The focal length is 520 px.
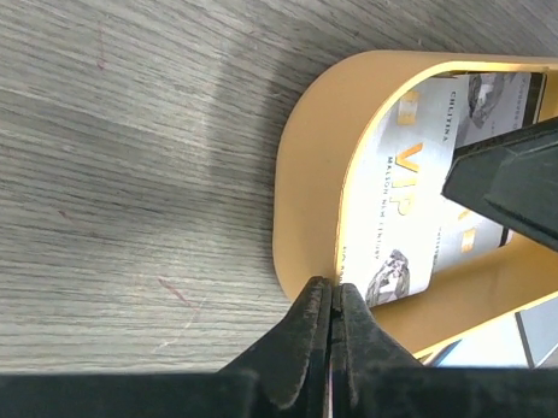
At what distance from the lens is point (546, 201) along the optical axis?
0.142 metres

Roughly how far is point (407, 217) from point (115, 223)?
0.325 feet

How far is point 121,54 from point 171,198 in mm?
42

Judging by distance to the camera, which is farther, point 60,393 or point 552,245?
point 552,245

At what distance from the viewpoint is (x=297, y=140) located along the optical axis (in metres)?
0.152

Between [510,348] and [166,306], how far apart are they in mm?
218

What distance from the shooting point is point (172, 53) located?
0.145 m

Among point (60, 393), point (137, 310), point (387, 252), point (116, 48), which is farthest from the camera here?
point (387, 252)

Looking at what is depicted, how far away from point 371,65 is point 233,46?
0.131 ft

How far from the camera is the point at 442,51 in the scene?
196 mm

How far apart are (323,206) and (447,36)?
101mm

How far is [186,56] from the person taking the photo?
0.483 ft

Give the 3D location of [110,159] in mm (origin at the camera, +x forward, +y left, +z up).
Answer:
(146, 45, 13)

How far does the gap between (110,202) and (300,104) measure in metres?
0.062

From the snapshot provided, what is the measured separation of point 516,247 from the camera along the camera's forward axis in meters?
0.230

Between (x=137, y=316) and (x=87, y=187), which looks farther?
(x=137, y=316)

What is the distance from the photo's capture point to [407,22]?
0.183 m

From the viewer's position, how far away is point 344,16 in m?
0.168

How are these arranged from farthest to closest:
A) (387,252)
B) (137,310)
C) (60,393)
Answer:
(387,252), (137,310), (60,393)

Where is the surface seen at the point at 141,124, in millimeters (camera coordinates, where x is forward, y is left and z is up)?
(147, 37, 23)

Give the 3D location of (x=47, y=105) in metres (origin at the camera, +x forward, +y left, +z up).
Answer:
(0.134, 0.056, 0.025)

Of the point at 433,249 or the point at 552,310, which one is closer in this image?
the point at 433,249

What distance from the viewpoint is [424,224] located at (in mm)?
193
